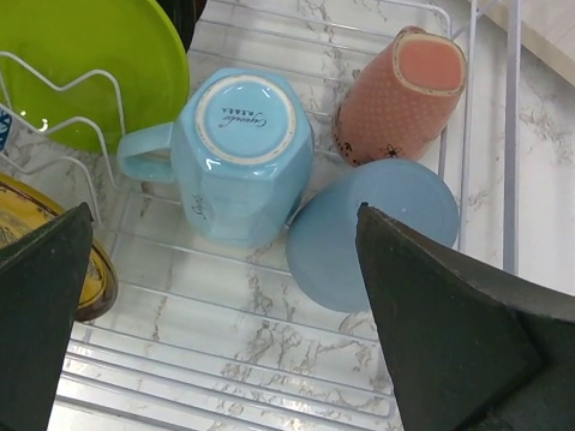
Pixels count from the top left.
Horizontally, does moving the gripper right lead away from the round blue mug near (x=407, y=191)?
no
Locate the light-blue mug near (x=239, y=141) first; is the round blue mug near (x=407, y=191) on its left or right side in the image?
right
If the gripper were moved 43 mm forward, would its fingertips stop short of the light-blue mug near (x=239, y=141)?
yes
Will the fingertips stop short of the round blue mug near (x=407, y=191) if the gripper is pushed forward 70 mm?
no
